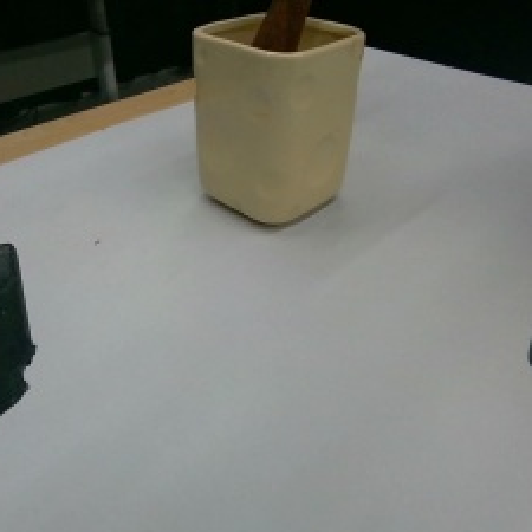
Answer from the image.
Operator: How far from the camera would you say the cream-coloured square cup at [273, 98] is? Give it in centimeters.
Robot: 27.9
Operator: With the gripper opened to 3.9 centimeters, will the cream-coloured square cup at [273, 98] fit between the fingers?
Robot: no
